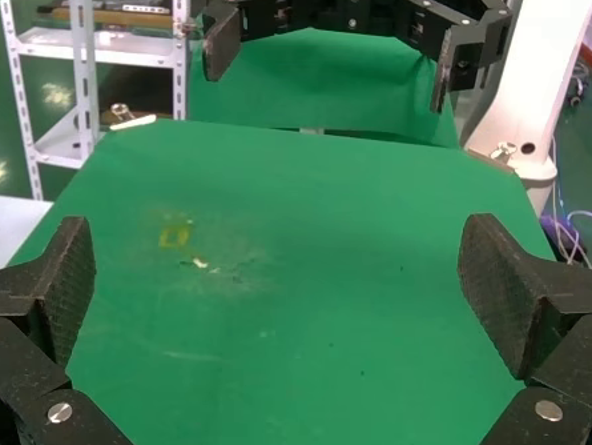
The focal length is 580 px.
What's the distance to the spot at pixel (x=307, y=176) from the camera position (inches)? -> 29.0
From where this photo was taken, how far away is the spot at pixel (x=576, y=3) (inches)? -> 55.3
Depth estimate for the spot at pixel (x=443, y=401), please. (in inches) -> 19.2
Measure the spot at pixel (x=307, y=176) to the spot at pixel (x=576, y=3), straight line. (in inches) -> 40.6
